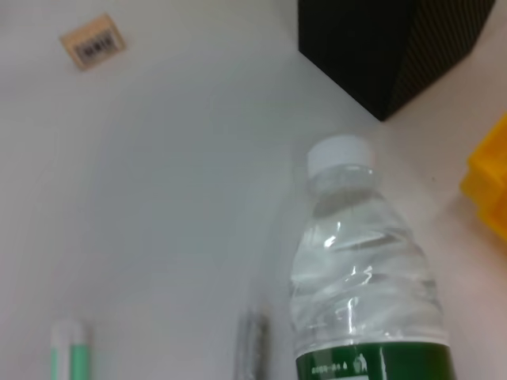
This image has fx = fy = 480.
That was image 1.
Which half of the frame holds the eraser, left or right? left
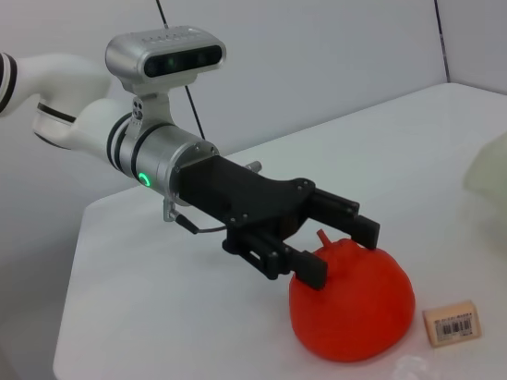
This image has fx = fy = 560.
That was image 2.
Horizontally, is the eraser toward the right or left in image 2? right
